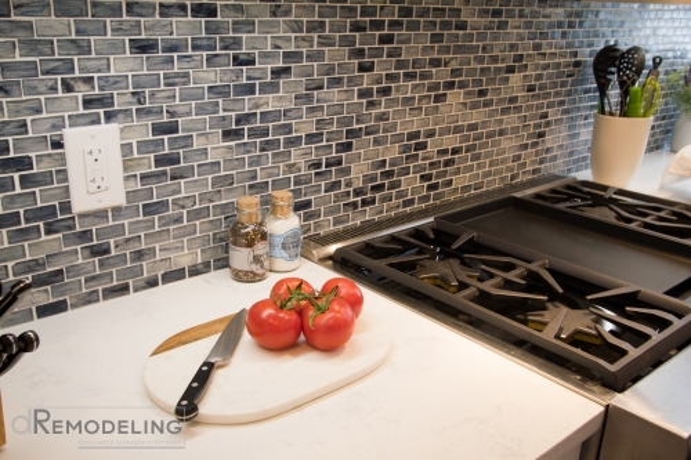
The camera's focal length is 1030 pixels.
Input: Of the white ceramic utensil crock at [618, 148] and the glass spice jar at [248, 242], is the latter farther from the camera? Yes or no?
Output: No.
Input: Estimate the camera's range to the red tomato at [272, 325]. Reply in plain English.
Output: Along the camera's viewing axis, the red tomato at [272, 325] is 1.31 m out.
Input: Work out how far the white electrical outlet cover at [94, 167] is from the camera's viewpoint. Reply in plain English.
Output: The white electrical outlet cover at [94, 167] sits 1.39 m from the camera.
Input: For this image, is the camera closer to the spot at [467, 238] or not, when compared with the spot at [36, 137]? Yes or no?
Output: No.
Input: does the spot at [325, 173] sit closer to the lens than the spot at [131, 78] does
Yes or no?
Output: No.
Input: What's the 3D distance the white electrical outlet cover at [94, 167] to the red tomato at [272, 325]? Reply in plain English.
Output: Straight-line distance, the white electrical outlet cover at [94, 167] to the red tomato at [272, 325]: 0.33 m.
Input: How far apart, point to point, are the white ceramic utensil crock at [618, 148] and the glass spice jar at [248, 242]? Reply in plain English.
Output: The 3D distance between the white ceramic utensil crock at [618, 148] and the glass spice jar at [248, 242] comes to 0.88 m.
